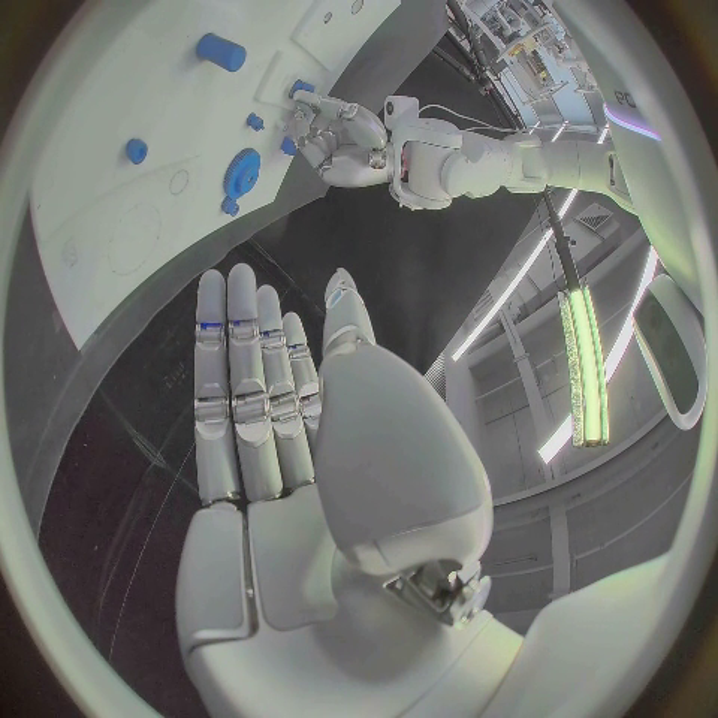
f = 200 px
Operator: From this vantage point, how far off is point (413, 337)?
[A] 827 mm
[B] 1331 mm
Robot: B
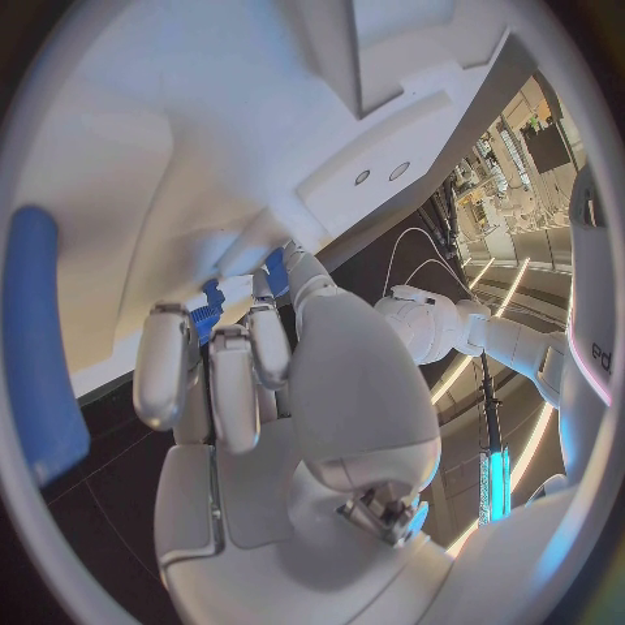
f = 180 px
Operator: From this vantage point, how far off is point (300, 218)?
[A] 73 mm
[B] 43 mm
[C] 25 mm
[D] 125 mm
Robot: D
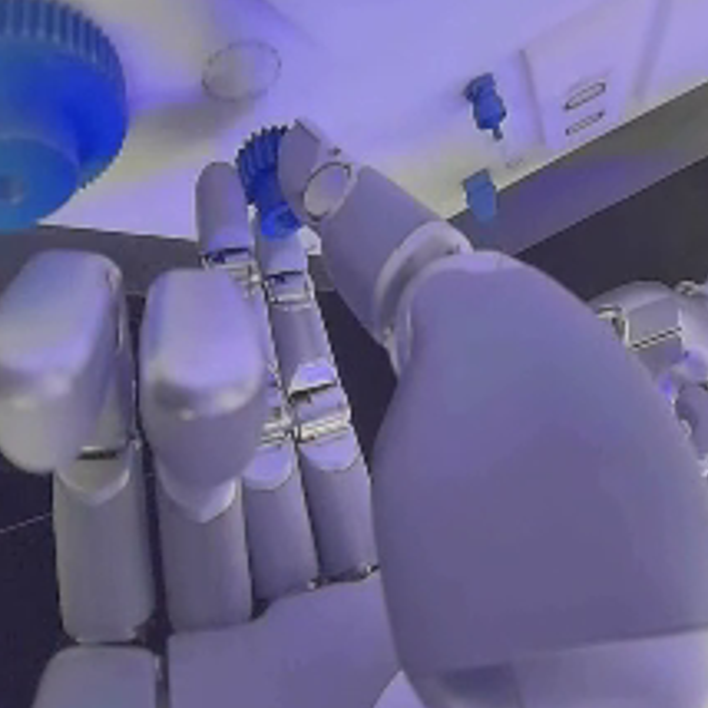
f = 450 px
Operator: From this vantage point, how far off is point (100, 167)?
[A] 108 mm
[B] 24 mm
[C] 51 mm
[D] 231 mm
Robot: A
